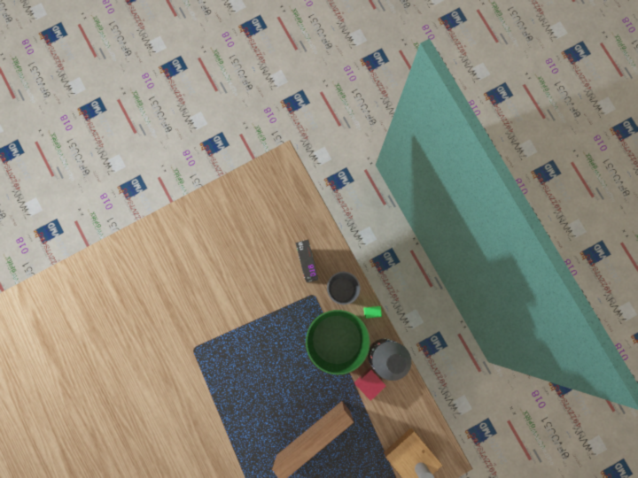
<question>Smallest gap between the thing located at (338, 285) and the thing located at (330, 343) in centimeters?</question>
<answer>0.9 centimetres.</answer>
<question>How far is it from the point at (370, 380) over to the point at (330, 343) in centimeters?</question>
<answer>10.3 centimetres.</answer>
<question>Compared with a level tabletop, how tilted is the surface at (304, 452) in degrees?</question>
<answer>0°.</answer>
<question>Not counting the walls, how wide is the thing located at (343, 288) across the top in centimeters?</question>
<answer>5.5 centimetres.</answer>
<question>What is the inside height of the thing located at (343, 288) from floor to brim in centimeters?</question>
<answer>6.6 centimetres.</answer>
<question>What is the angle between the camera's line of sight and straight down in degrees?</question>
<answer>7°.</answer>
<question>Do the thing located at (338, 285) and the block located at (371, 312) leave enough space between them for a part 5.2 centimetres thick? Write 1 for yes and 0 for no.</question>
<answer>0</answer>
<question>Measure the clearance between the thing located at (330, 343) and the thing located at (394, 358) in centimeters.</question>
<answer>0.7 centimetres.</answer>
